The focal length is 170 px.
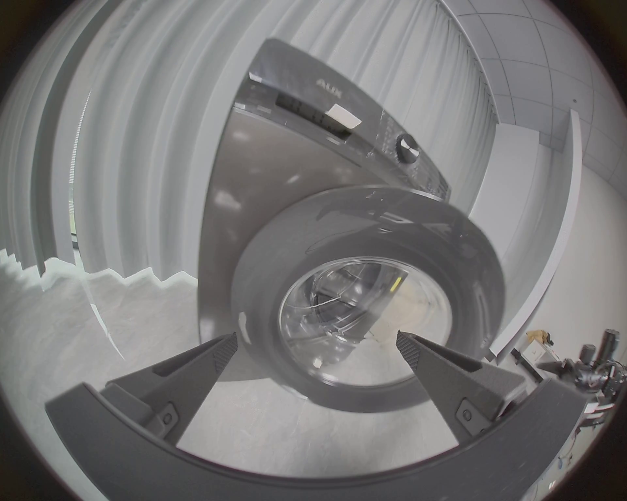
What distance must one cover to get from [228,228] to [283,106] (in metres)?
0.19

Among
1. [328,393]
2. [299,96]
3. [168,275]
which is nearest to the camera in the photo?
[299,96]

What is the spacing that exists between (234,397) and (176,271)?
628 mm

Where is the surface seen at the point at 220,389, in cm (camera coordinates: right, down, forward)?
(-30.2, 46.5, 42.1)

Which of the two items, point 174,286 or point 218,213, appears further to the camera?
point 174,286

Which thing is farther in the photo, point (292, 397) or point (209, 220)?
point (292, 397)

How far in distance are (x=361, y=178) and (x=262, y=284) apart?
0.25m

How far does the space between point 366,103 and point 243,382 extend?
2.703ft

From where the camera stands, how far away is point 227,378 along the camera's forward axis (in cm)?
43.4

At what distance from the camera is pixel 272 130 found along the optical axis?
19.4cm

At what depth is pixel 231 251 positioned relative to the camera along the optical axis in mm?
256

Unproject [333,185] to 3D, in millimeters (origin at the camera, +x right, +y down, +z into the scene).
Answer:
(36, -107, 269)

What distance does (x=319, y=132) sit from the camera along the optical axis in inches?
8.48

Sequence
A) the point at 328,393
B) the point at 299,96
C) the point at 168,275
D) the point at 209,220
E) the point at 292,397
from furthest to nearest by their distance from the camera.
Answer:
the point at 168,275, the point at 292,397, the point at 328,393, the point at 209,220, the point at 299,96

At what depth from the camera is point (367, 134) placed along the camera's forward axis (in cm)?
23.5

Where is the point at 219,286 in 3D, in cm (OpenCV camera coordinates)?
(-16.4, 6.5, 27.5)

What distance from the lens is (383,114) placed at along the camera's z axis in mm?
237

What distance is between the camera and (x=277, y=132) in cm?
19.8

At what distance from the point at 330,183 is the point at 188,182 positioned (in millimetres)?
634

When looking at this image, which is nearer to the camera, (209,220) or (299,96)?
(299,96)

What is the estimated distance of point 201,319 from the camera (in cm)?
29.4

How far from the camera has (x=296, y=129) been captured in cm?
20.4

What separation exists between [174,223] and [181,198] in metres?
0.12
